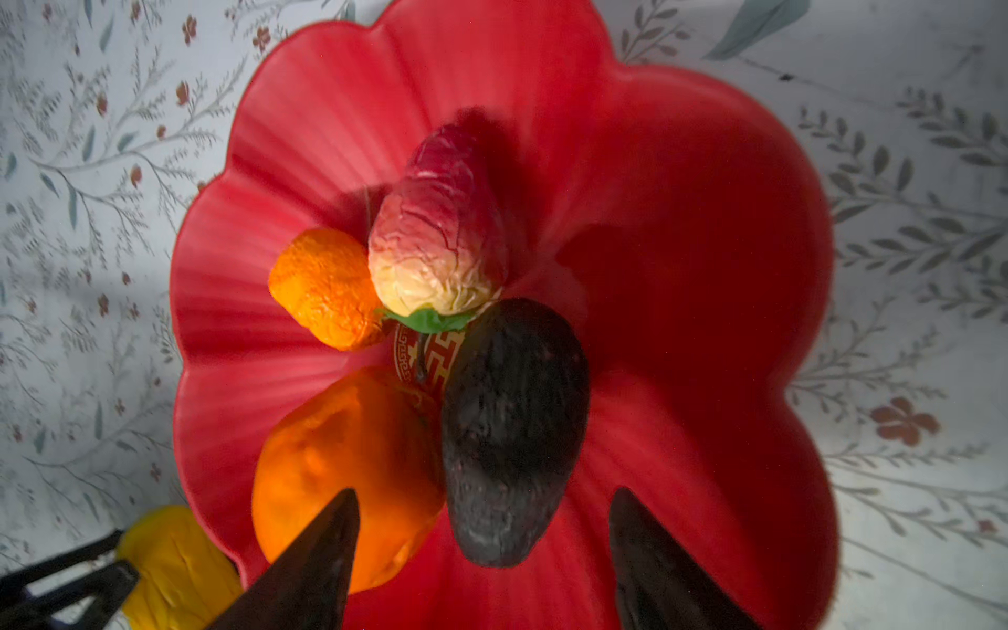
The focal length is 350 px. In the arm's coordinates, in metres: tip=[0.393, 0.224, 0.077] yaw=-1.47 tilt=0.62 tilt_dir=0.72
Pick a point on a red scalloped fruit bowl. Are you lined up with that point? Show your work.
Red scalloped fruit bowl: at (656, 185)
Going straight down, the gripper lands at: (496, 491)
Offset right in the image ≈ 0.045 m
Offset up in the image ≈ 0.084 m
Image right, in the arm's axes = (cos(yaw), sin(yaw)) = (cos(-1.47), sin(-1.47)) = (0.101, -0.995)
Image up, in the arm's axes = (-sin(yaw), cos(yaw)) = (0.995, 0.101)
Move = offset right × image right + offset up × image up = 0.045 × (0.101, -0.995) + 0.084 × (0.995, 0.101) = (0.088, -0.036) m
New position = tip + move = (0.393, 0.224) + (0.088, -0.036) = (0.481, 0.188) m
Length of the move = √(0.088² + (-0.036)²) = 0.095 m
Lined up (within 0.02 m)? 0.095 ≥ 0.02, so no
